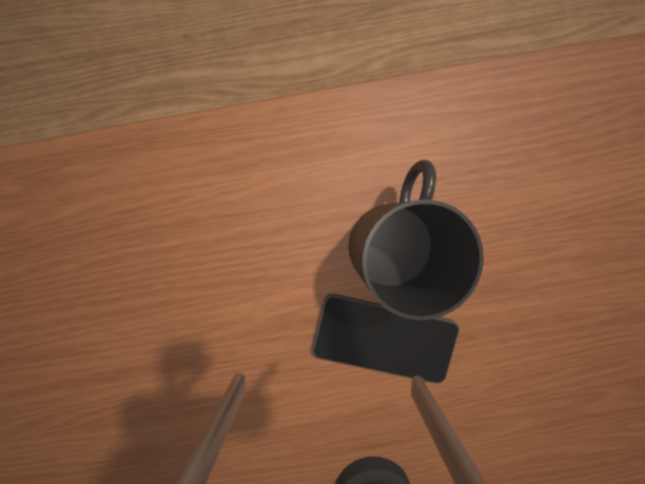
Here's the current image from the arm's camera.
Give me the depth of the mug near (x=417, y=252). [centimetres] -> 29.7 cm
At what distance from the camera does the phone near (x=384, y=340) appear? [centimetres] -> 30.1 cm
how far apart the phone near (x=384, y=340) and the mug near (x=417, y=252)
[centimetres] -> 10.2 cm
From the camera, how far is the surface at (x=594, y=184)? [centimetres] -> 29.7 cm
